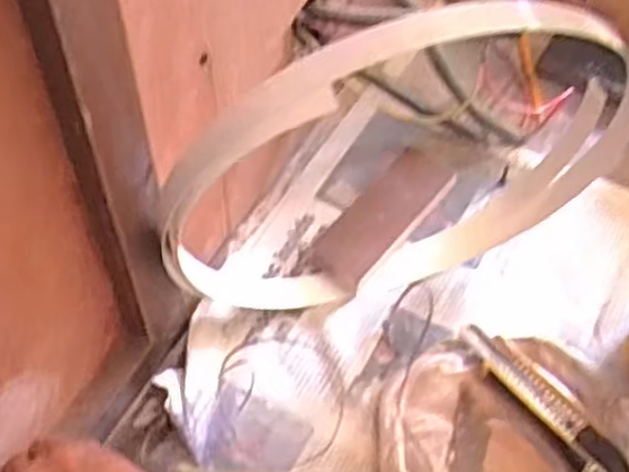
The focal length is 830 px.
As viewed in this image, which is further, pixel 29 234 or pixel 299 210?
pixel 299 210

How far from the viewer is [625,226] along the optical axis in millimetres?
698

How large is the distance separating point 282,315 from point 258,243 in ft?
0.24

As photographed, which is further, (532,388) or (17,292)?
(532,388)

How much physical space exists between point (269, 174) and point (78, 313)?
0.24 metres

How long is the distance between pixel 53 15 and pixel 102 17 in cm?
3.6

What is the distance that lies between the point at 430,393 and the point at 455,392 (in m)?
0.02

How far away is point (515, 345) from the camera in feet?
1.95

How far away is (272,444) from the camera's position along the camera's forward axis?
0.58 meters

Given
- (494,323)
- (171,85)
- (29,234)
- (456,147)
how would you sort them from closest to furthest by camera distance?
(29,234) → (171,85) → (494,323) → (456,147)

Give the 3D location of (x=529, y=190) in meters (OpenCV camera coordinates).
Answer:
(0.171, -0.036, 0.659)

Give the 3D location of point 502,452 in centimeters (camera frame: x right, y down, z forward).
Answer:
(12.9, 14.9, 56.8)

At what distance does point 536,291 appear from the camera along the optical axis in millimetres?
650

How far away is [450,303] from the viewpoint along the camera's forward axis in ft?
2.15

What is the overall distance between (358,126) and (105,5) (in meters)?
0.38

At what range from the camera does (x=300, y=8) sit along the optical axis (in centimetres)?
64.4

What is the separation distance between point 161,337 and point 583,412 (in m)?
0.30

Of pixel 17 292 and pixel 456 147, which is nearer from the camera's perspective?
pixel 17 292

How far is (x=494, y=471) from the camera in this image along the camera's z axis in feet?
1.85

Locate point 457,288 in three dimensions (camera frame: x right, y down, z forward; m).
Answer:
(0.114, 0.042, 0.660)

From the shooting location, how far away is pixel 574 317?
637 mm

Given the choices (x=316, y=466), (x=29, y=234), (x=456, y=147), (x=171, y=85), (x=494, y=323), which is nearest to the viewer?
(x=29, y=234)

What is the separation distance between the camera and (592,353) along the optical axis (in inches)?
24.66
